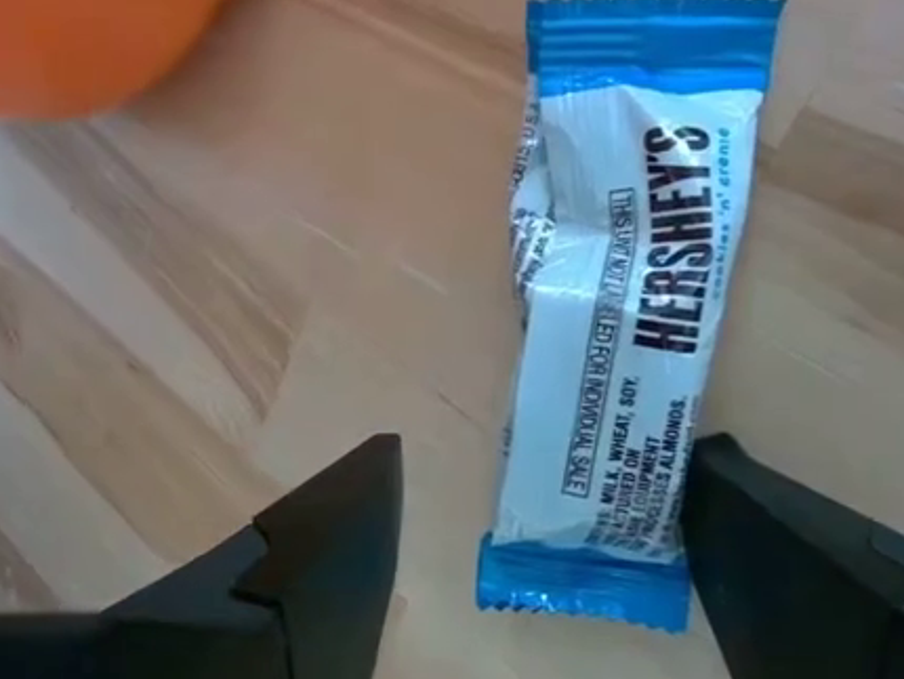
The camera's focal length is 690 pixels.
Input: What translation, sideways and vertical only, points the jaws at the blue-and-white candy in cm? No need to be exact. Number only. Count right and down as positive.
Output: (0, -3)
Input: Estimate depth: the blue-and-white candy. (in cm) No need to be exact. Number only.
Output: 9
